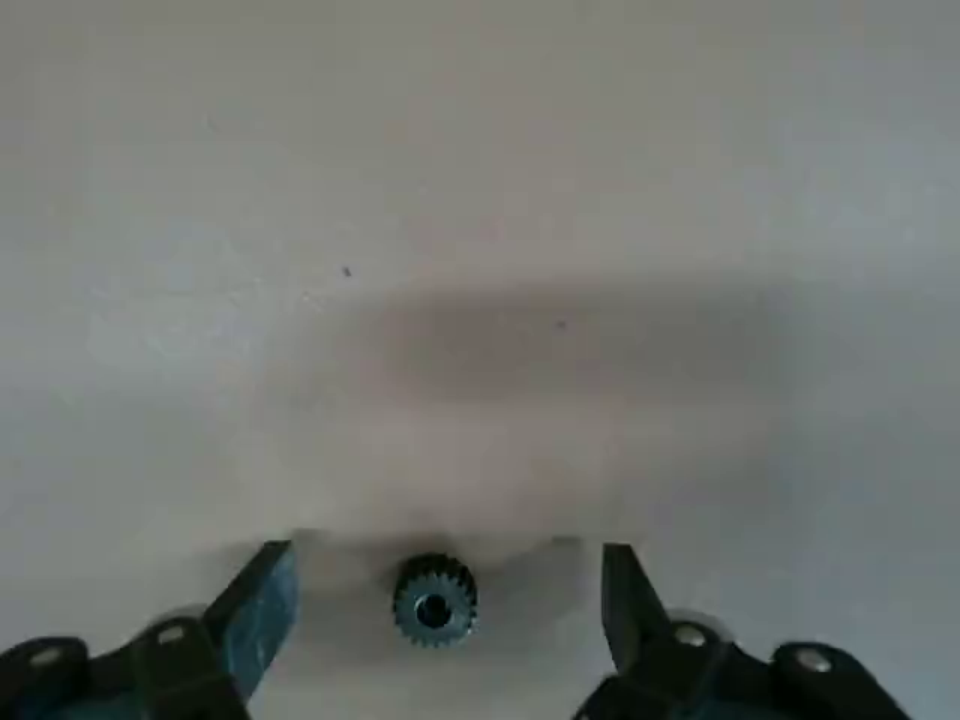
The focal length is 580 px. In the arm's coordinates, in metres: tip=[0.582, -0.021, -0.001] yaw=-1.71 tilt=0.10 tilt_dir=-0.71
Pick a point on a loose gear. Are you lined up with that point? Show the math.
Loose gear: pixel (434, 600)
Spot straight below the gripper: (451, 556)
Offset right in the picture ≈ -0.005 m
Offset up in the picture ≈ -0.010 m
Picture right, in the arm's axes = (cos(yaw), sin(yaw)) = (cos(-1.71), sin(-1.71)) = (-0.139, -0.990)
Picture up, in the arm's axes = (-sin(yaw), cos(yaw)) = (0.990, -0.139)
Move = offset right × picture right + offset up × picture up = -0.005 × (-0.139, -0.990) + (-0.010) × (0.990, -0.139) = (-0.009, 0.006) m
Target = tip + move = (0.582, -0.021) + (-0.009, 0.006) = (0.573, -0.015) m
Length of the move = √((-0.009)² + 0.006²) = 0.011 m
Lined up (within 0.02 m)? 0.011 < 0.02, so yes
